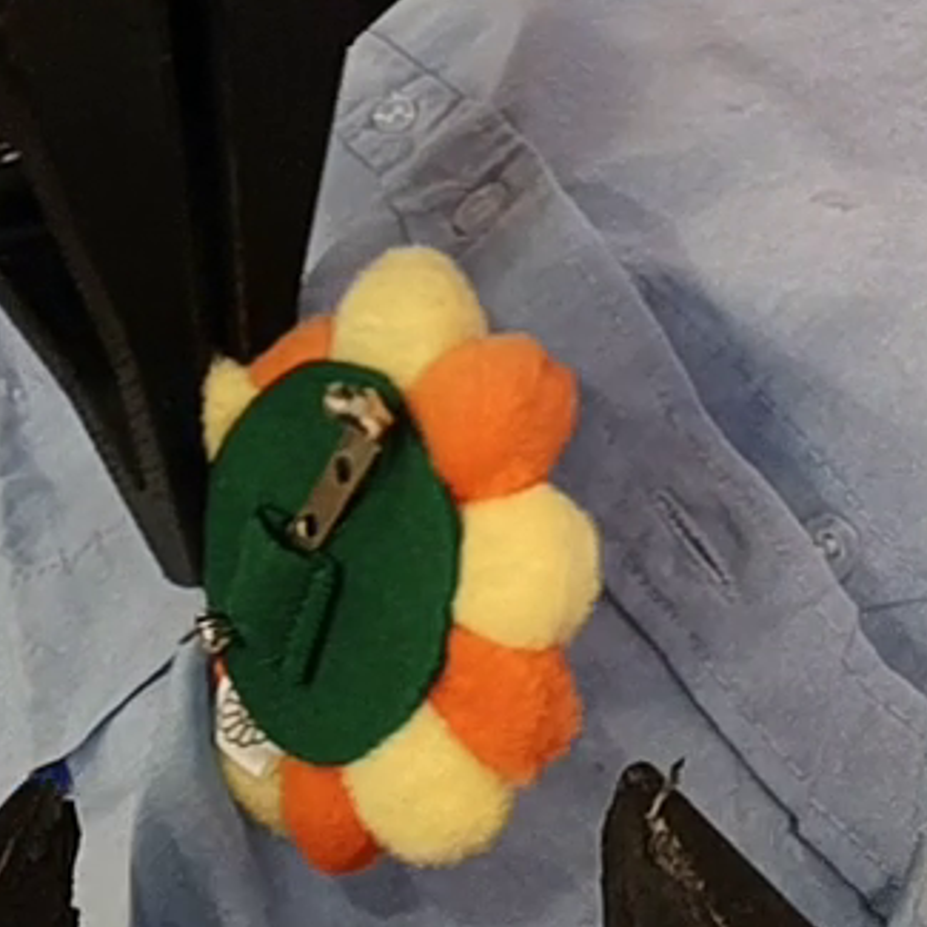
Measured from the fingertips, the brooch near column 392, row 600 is 28 mm away.
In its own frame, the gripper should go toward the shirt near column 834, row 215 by 103 mm to the right and 31 mm up.
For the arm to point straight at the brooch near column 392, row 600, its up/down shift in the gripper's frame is 27 mm up.
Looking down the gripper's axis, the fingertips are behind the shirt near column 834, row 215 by 108 mm.
